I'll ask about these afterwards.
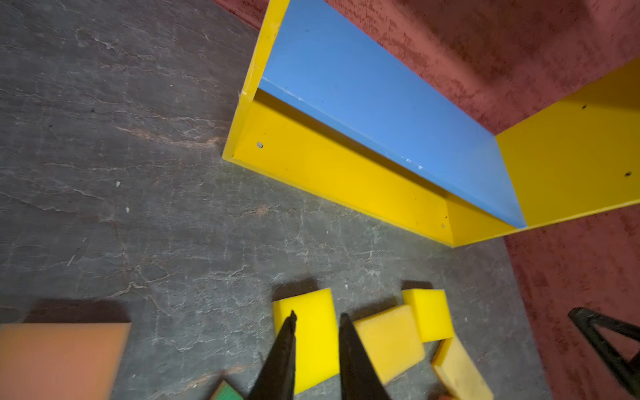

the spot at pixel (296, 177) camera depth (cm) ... 34.5
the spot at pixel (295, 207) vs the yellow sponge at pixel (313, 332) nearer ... yellow sponge at pixel (313, 332)
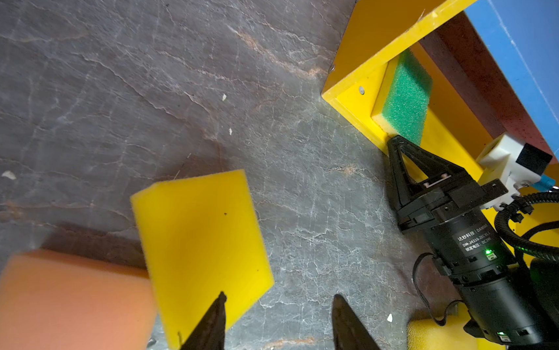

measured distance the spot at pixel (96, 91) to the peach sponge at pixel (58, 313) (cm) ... 12.8
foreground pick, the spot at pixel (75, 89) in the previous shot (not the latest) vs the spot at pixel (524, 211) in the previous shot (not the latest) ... spot at pixel (75, 89) in the previous shot (not the latest)
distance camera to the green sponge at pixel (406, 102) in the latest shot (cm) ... 27.9
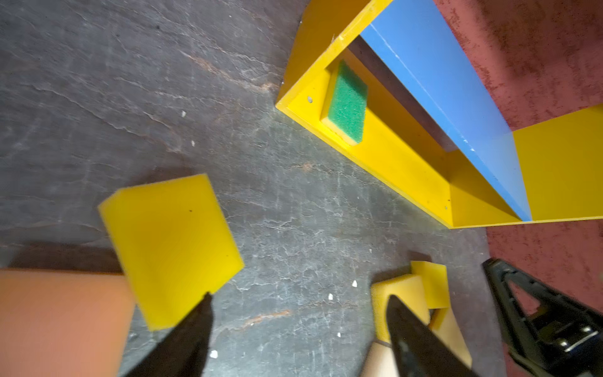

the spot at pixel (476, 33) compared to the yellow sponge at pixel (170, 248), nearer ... yellow sponge at pixel (170, 248)
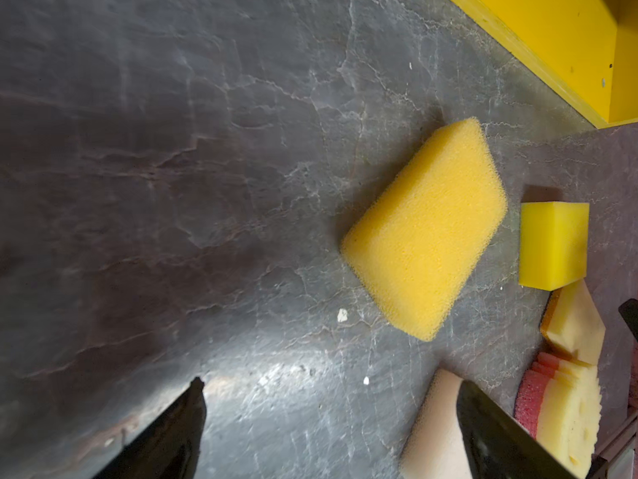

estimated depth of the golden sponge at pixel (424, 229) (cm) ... 14.9
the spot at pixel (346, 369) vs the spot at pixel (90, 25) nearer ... spot at pixel (90, 25)
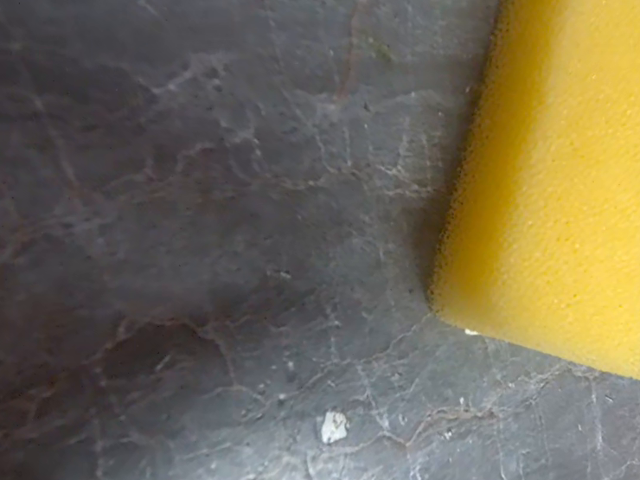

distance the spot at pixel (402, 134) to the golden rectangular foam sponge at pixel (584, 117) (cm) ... 4.4
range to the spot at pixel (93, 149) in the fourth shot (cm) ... 10.1
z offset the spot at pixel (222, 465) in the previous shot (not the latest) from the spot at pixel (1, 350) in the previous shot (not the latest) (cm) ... 3.7
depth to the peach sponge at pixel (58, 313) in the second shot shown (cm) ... 10.6
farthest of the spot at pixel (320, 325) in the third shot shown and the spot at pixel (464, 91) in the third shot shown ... spot at pixel (464, 91) in the third shot shown
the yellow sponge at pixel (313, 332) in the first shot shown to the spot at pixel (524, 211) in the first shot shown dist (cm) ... 42.6
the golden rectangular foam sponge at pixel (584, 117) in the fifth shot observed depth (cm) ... 13.2
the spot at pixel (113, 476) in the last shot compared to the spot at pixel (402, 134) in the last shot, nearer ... spot at pixel (113, 476) in the last shot
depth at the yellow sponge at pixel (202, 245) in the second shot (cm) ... 12.7
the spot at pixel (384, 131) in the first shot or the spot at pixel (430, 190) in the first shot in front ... spot at pixel (384, 131) in the first shot
